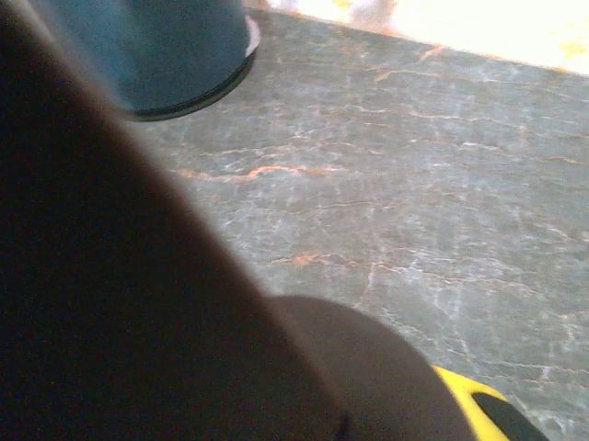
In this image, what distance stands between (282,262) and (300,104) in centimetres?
20.5

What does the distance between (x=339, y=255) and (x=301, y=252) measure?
3.3 centimetres

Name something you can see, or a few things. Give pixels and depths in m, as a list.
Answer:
- bin (167, 55): 0.378 m

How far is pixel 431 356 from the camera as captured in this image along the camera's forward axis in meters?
0.263

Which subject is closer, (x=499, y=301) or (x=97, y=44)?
(x=499, y=301)

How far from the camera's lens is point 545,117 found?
375 mm

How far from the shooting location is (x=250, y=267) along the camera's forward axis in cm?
31.7

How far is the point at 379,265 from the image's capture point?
30.6 centimetres

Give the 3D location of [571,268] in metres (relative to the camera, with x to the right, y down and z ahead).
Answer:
(0.220, 0.041, 0.286)

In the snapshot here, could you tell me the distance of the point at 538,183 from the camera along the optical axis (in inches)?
13.09

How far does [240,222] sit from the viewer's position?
0.344 m

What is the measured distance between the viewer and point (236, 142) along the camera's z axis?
0.401 metres

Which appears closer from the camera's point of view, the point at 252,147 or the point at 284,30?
the point at 252,147

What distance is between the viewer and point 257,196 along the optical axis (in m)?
0.358

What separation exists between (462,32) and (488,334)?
14.40 inches

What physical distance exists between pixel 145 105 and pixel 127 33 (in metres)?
0.085

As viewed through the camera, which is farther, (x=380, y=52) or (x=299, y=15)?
(x=299, y=15)

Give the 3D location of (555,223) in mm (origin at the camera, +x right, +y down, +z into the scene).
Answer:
(223, 5, 309)
